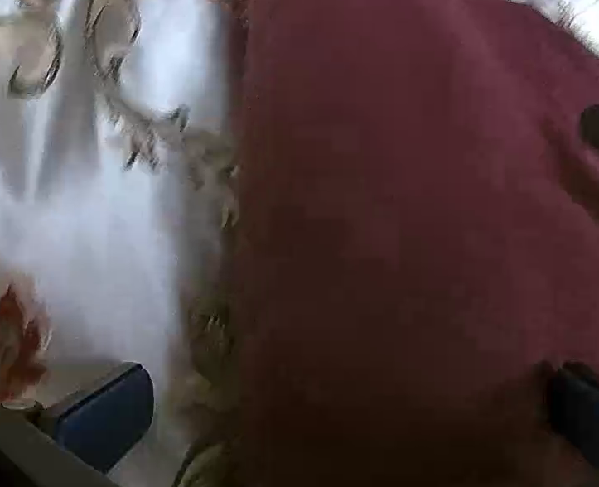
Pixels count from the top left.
* **nearest to cam (the spot at pixel x=1, y=396|the spot at pixel x=206, y=240):** the spot at pixel x=1, y=396
* **the spot at pixel x=157, y=248 → the spot at pixel x=219, y=432 length:** 6 centimetres
* **the spot at pixel x=2, y=35 depth estimate:** 20 centimetres
* **the spot at pixel x=17, y=111 distance from lens:** 19 centimetres
